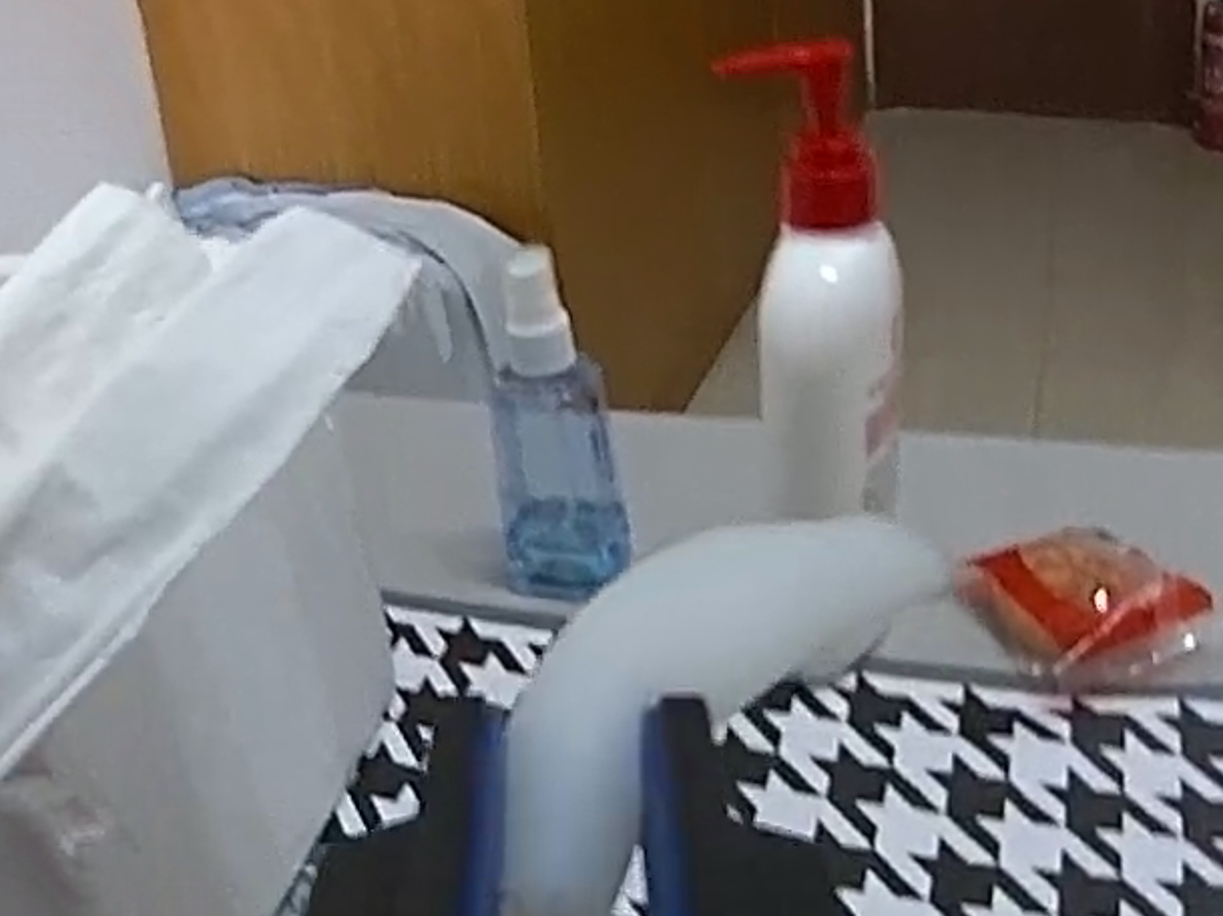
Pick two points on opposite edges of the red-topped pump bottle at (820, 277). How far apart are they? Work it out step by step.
True size ≈ 4.1 cm
Edges: (760, 285), (898, 268)
Apparent size = √((898 - 760)² + (285 - 268)²) = 139 px
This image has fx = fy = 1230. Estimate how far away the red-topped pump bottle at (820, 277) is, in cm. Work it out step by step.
Distance from the camera = focal length · true size / apparent size = 1230 · 4.1 / 139 = 36.3 cm
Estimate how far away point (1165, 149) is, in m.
3.190
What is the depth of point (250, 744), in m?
0.307
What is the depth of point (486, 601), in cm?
45.3
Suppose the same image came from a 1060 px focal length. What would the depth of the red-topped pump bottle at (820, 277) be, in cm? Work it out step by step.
Distance from the camera = focal length · true size / apparent size = 1060 · 4.1 / 139 = 31.3 cm
